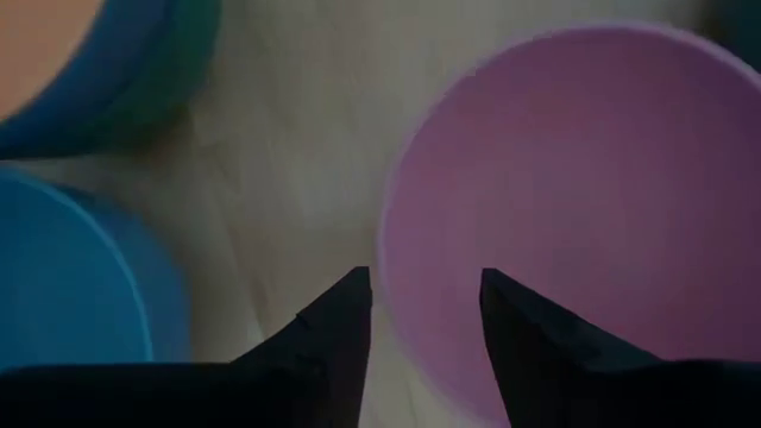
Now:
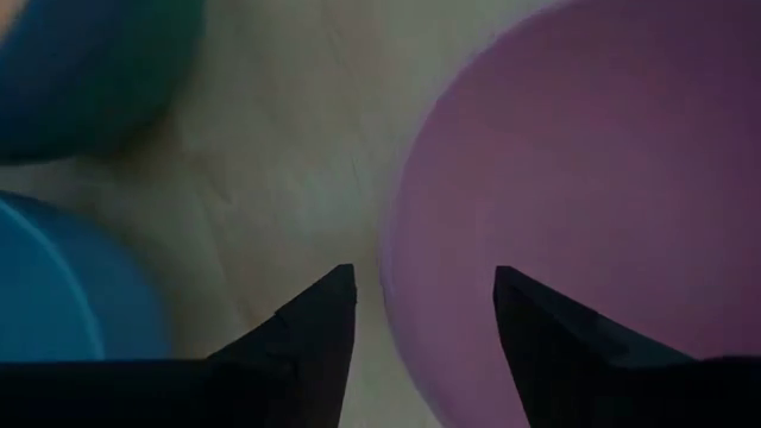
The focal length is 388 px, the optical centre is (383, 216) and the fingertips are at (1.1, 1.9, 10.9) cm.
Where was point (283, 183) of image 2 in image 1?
[288, 176]
